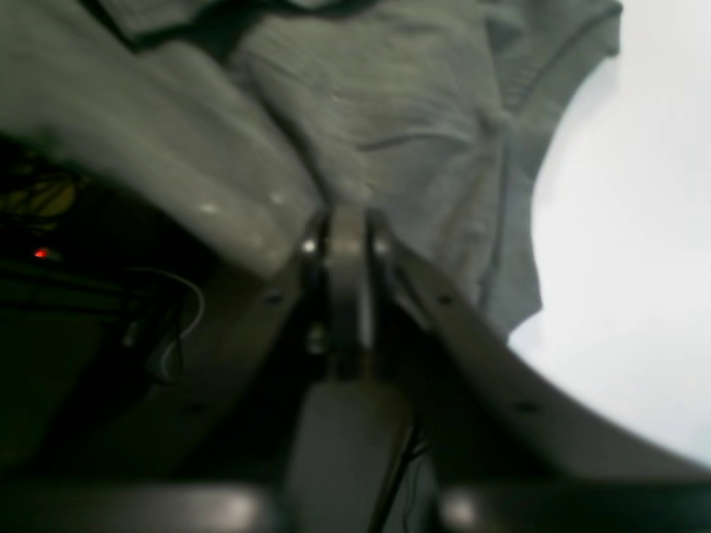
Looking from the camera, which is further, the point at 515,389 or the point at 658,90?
the point at 658,90

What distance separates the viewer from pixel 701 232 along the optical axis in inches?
8.01

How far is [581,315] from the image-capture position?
19.0 cm

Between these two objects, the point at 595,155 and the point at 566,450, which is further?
the point at 595,155

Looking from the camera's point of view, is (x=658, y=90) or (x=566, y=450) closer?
(x=566, y=450)

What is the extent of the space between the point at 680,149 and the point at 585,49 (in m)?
0.07

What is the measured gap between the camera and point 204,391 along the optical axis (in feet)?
0.20

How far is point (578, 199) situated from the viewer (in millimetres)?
199

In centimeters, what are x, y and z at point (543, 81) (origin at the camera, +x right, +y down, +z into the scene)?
(8.7, -8.6, 18.8)

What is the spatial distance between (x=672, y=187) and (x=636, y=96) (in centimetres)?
5.1

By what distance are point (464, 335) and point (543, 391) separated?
0.02m

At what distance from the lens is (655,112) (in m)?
0.21

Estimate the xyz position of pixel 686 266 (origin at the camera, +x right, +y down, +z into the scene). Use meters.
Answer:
(0.163, 0.000, 0.200)

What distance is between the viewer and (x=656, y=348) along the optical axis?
192 mm

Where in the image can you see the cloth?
(396,111)

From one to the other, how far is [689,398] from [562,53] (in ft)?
0.57

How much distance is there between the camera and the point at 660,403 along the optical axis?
0.19m

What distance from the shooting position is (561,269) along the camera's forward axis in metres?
0.19
